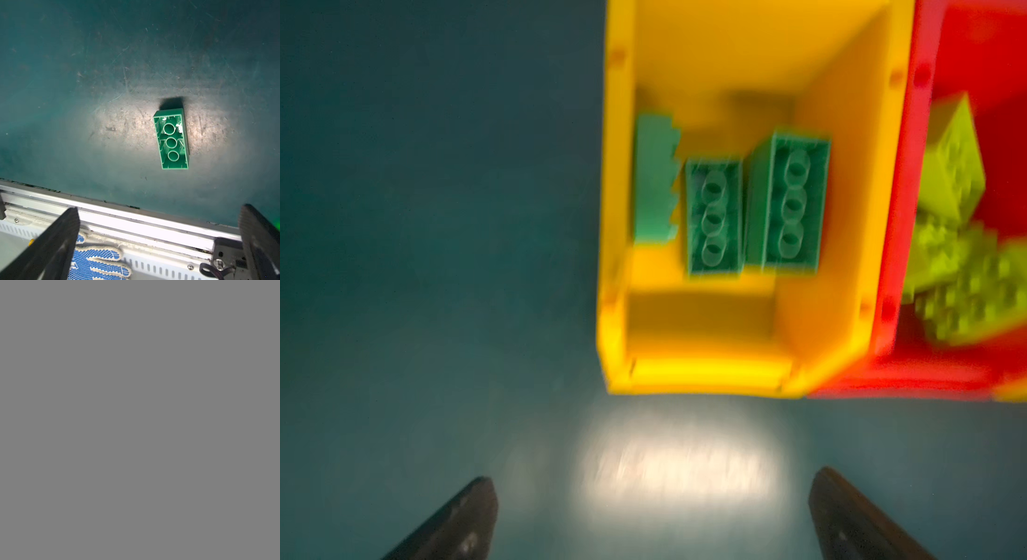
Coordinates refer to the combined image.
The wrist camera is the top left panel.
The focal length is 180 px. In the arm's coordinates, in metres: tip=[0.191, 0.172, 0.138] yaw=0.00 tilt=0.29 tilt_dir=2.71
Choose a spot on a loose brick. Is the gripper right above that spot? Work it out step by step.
Loose brick: pixel (171, 142)
Spot straight below the gripper: (175, 130)
Error right in the image ≈ -0.004 m
Error up in the image ≈ -0.015 m
Image right, in the arm's axes = (cos(yaw), sin(yaw)) = (cos(0.00), sin(0.00)) = (1.000, 0.000)
Image up, in the arm's axes = (-sin(yaw), cos(yaw)) = (0.000, 1.000)
Move = error right · image right + error up · image up = -0.004 · (1.000, 0.000) + (-0.015) · (0.000, 1.000) = (-0.004, -0.015) m
Goal = tip + move = (0.191, 0.172) + (-0.004, -0.015) = (0.187, 0.157) m
Length of the move = √((-0.004)² + (-0.015)²) = 0.016 m
Lined up (within 0.02 m)? 0.016 < 0.02, so yes
